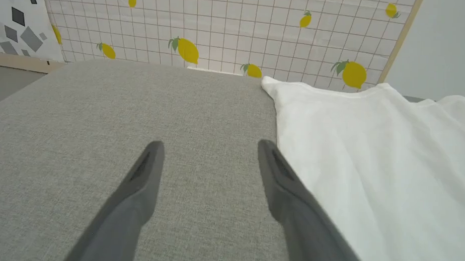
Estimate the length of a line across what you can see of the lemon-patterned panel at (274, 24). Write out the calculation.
True span ≈ 129.1 cm
Endpoints: (52, 24), (408, 24)
Span in pixels = 408 − 52 = 356 px
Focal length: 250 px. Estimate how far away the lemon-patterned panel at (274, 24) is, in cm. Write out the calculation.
Depth = focal length × true span ÷ span in pixels = 250 × 129.1 ÷ 356 = 90.7 cm
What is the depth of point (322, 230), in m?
0.080
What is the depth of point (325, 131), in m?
0.289
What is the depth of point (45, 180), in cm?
22.7
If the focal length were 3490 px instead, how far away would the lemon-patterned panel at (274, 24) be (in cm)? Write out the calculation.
Depth = focal length × true span ÷ span in pixels = 3490 × 129.1 ÷ 356 = 1265.6 cm
